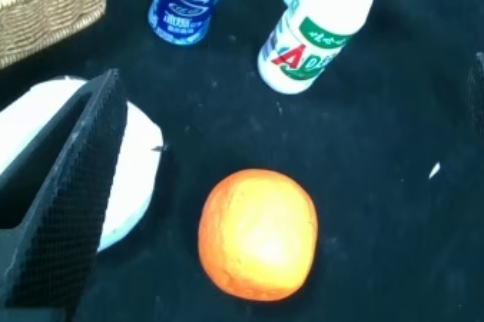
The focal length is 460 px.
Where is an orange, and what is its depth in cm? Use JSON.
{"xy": [261, 235], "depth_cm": 24.9}
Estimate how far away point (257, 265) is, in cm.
24.7
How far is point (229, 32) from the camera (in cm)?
39.8
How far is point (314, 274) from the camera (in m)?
0.32
